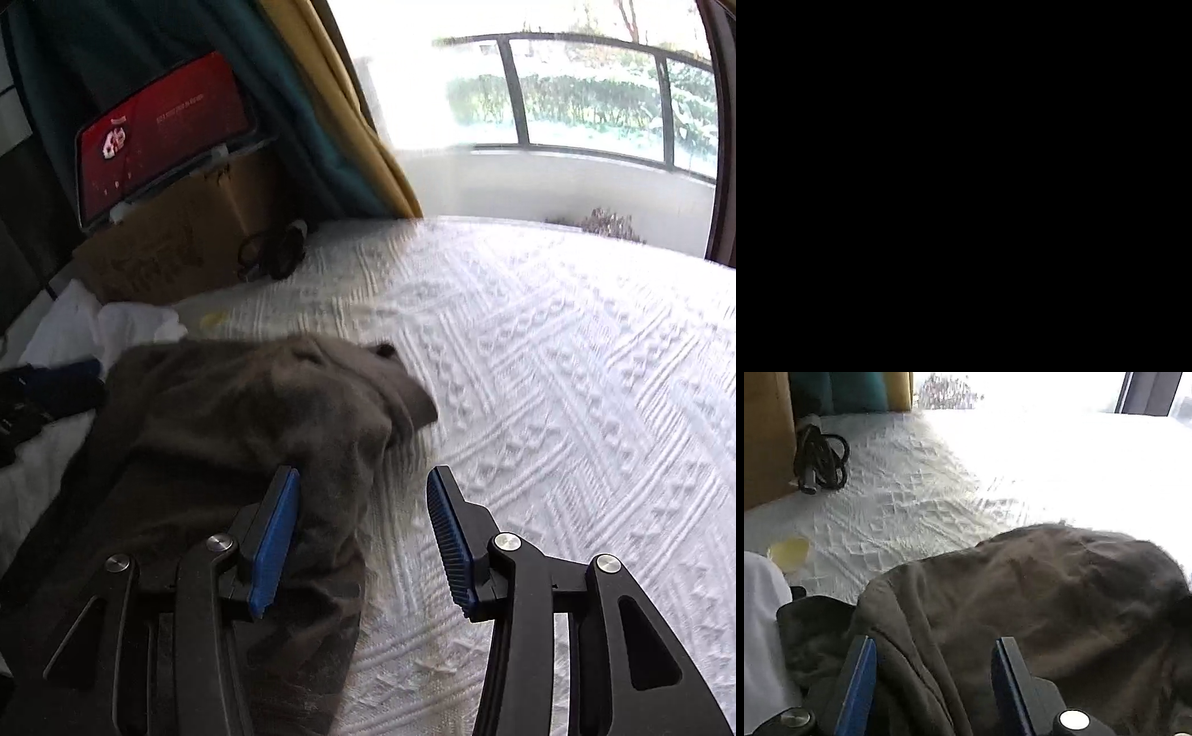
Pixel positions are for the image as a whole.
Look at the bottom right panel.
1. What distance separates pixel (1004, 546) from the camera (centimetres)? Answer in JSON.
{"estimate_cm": 21.7}
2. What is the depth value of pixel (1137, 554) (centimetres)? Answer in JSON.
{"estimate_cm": 20.0}
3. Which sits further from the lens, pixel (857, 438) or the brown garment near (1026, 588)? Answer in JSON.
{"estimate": "pixel (857, 438)"}
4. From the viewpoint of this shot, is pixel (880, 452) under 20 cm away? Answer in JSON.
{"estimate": false}
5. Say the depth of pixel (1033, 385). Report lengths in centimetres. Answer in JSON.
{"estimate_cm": 179.9}
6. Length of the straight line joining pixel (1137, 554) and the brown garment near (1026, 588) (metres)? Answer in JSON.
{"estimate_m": 0.071}
